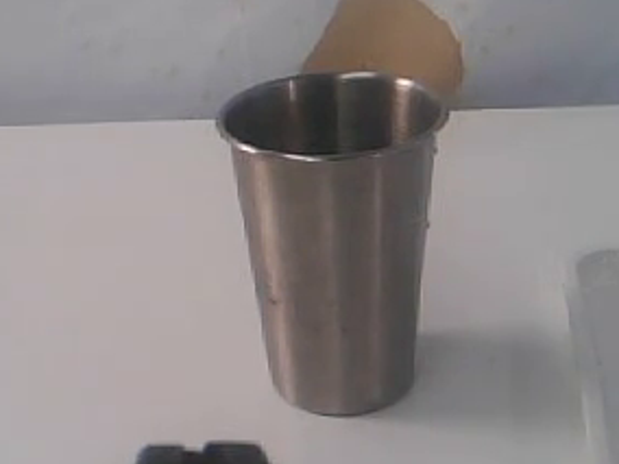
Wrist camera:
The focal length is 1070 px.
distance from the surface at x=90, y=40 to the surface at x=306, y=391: 40cm
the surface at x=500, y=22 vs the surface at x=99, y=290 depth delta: 20cm
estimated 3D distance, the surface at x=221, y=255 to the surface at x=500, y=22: 29cm
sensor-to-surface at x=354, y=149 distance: 44cm
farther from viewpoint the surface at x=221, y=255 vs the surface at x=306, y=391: the surface at x=221, y=255
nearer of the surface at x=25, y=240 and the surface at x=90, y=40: the surface at x=25, y=240
